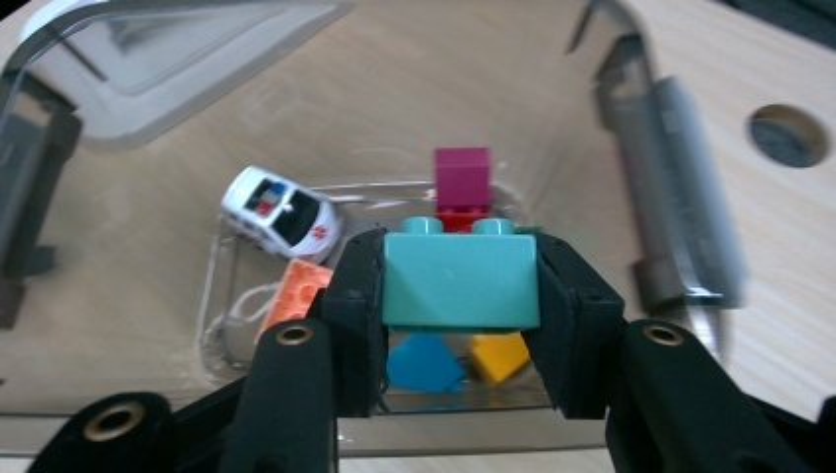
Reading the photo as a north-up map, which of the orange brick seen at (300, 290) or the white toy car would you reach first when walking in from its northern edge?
the white toy car
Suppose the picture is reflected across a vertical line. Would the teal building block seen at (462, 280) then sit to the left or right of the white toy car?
left
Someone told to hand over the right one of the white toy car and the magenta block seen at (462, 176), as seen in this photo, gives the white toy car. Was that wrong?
yes
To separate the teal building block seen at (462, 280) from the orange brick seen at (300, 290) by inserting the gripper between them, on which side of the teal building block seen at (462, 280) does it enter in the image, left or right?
left
